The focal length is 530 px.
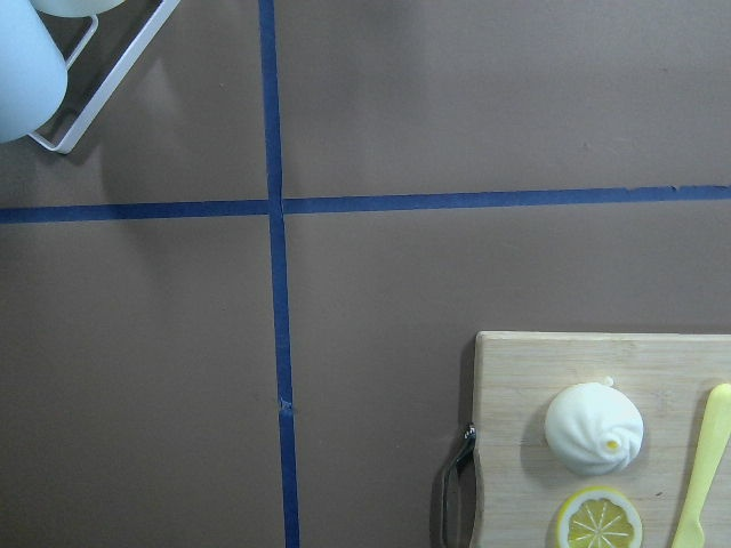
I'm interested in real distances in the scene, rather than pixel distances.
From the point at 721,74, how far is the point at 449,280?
22.4 centimetres

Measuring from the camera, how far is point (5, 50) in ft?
0.736

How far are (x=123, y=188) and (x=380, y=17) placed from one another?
19.8 cm

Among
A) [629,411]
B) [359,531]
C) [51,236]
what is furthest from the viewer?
[359,531]

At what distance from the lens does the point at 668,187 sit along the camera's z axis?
35.4cm

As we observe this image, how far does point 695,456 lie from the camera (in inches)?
13.84

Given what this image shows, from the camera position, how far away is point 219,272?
34.9cm

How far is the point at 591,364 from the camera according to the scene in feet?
1.136

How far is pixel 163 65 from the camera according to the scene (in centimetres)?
33.7

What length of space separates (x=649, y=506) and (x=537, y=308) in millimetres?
152

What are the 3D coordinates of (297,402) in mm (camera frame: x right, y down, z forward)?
(-46, 85, 358)

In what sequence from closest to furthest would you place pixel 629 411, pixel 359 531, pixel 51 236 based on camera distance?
pixel 629 411
pixel 51 236
pixel 359 531

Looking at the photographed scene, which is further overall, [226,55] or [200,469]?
[200,469]

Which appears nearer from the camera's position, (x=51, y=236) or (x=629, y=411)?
(x=629, y=411)

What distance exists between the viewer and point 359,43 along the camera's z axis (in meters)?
0.340

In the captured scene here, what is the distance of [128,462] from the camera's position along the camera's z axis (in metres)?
0.358

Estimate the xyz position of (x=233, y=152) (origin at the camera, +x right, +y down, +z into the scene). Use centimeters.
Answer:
(-8.6, -8.1, 34.3)

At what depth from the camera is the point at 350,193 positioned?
0.348 meters

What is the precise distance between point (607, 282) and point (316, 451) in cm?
22.7

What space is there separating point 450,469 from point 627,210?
0.694ft

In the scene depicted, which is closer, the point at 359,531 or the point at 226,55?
the point at 226,55

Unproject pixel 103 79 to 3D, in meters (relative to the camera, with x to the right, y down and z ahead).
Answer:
(-0.166, -0.125, 0.336)

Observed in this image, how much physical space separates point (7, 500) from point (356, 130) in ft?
1.124
